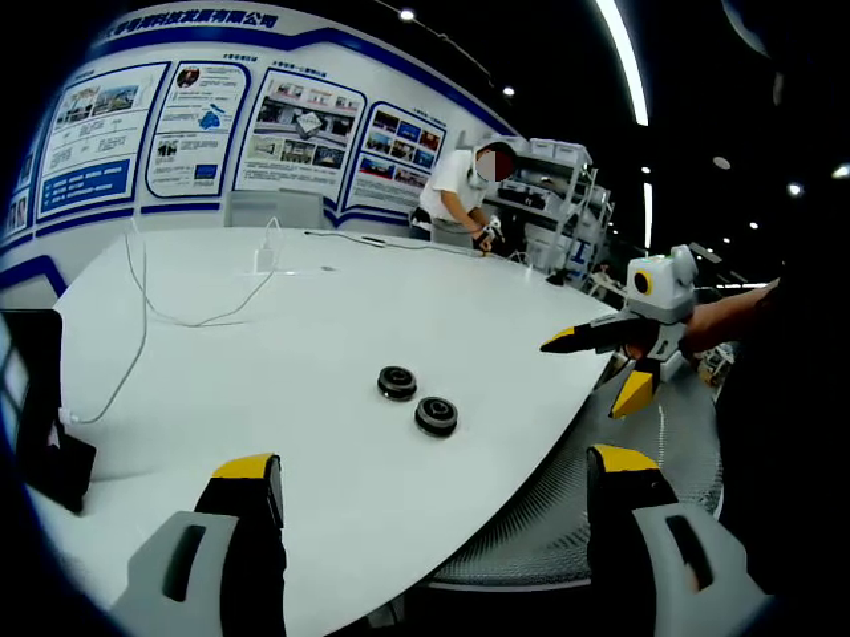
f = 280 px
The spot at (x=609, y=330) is fourteen centimetres above the table.
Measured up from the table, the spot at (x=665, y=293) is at twenty-one centimetres.
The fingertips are ten centimetres off the table.
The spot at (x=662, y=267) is twenty-three centimetres above the table.
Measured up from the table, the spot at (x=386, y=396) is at zero centimetres.
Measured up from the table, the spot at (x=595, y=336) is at twelve centimetres.
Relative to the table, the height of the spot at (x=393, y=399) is zero centimetres.
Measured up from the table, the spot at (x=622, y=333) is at fourteen centimetres.
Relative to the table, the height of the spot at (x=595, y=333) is thirteen centimetres.
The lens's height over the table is twenty centimetres.
